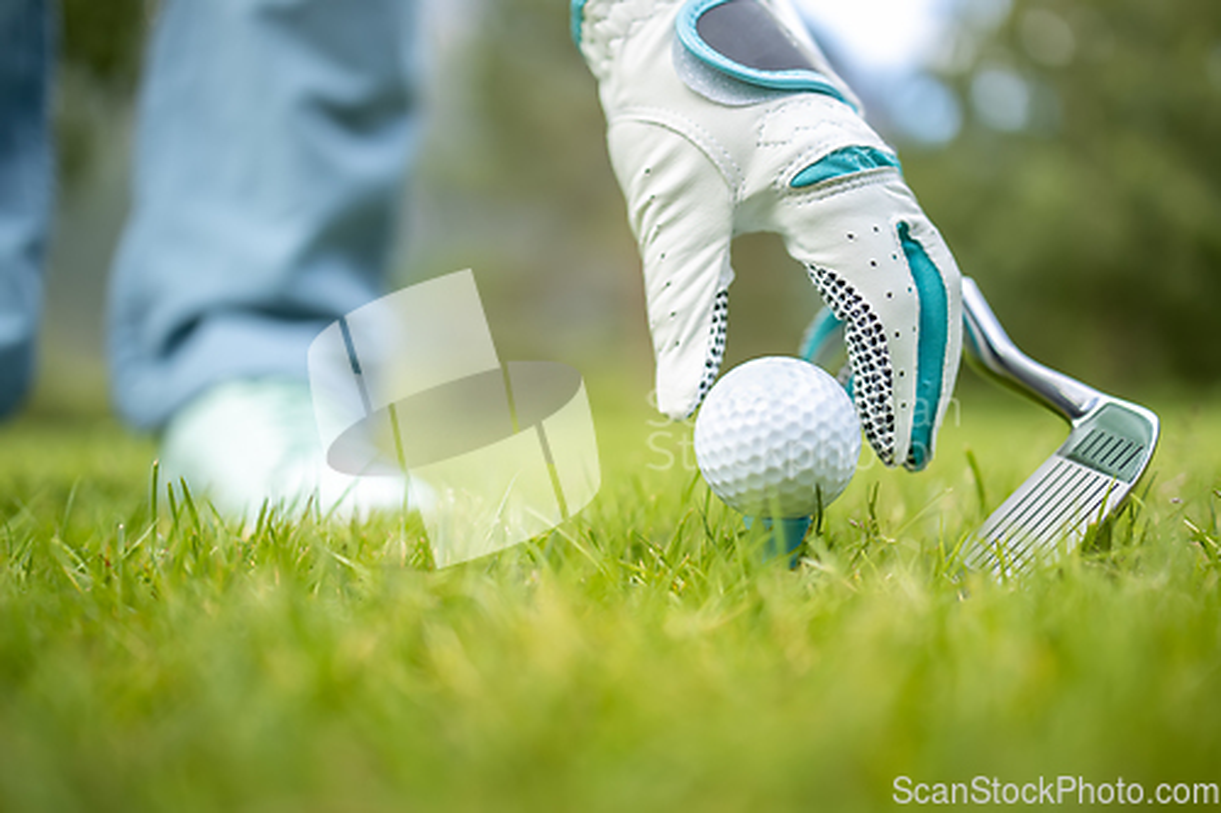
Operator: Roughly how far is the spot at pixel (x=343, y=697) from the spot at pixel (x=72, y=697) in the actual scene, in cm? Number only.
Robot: 4.8
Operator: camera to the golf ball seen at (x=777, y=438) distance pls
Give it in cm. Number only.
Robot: 31.5
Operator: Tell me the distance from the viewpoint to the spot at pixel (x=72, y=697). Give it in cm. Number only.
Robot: 22.7
